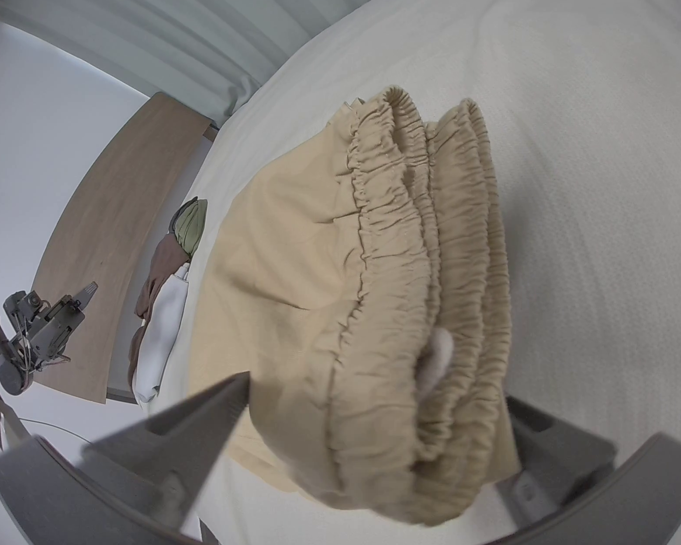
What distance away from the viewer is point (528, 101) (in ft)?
0.264

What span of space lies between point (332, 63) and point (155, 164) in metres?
1.027

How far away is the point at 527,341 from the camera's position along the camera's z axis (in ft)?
0.218

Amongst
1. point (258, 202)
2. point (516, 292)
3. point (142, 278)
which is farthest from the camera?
point (142, 278)

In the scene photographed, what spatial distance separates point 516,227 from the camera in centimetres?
7.9

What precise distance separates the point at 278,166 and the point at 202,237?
351 millimetres

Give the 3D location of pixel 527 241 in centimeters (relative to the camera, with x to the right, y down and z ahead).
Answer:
(7.6, -1.2, 7.5)

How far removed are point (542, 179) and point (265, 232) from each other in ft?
0.547

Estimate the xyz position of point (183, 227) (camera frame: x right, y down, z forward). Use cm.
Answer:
(-35.8, -9.9, 44.9)

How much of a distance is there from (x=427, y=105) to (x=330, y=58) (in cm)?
38.8

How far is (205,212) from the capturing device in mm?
478

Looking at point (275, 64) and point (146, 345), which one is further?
point (275, 64)

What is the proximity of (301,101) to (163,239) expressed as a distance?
0.502 meters

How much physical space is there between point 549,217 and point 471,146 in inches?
1.73

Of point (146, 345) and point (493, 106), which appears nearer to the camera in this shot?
point (493, 106)

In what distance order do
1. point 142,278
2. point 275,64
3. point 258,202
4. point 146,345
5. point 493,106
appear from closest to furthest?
point 493,106 → point 258,202 → point 146,345 → point 142,278 → point 275,64

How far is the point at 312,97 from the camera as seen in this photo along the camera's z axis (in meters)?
0.293

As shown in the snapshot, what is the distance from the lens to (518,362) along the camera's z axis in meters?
0.066

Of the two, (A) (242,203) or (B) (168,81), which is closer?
(A) (242,203)

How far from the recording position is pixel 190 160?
0.991 meters

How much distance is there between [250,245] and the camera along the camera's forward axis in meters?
0.164

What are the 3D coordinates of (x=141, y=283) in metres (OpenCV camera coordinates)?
(-0.806, 0.056, 0.745)

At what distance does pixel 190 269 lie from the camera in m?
0.416
